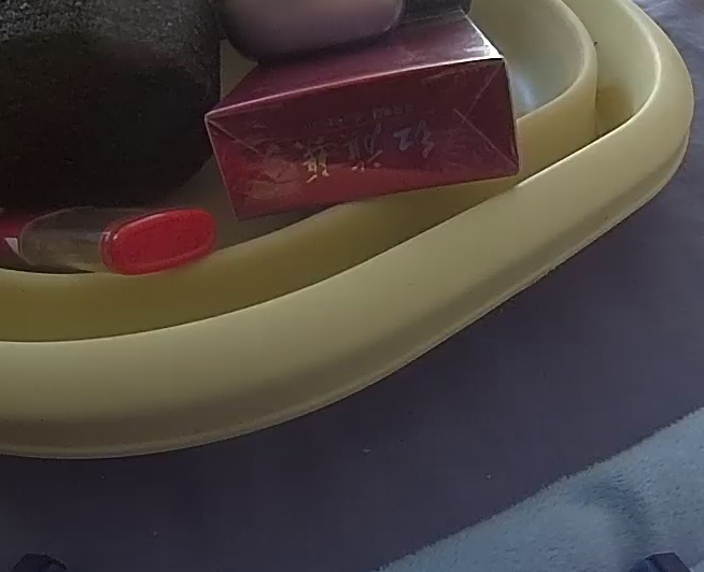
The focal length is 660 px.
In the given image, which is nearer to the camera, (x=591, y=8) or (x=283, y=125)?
(x=283, y=125)

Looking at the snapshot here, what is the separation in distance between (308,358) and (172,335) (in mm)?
21

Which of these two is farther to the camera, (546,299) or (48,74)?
(546,299)

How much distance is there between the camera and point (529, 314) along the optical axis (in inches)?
5.66

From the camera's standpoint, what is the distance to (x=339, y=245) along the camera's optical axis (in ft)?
0.394

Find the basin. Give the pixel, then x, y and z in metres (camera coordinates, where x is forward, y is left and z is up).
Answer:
[236,391], at (0.095, 0.017, -0.015)

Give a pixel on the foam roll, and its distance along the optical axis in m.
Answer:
(73, 69), 0.114 m

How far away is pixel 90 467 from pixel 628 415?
0.108m

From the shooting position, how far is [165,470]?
117 mm

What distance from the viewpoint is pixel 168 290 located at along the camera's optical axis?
10.9cm

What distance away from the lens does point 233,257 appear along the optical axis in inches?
4.40

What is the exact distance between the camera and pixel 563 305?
146 mm

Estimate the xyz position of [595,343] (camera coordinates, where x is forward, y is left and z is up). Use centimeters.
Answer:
(13.9, -5.4, -1.2)

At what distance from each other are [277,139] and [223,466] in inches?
2.41

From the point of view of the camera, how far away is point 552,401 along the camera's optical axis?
12.9 cm

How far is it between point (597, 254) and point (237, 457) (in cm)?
10.0

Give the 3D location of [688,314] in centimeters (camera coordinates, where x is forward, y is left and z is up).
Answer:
(14.6, -8.1, -0.5)

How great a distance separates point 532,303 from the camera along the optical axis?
0.146 meters
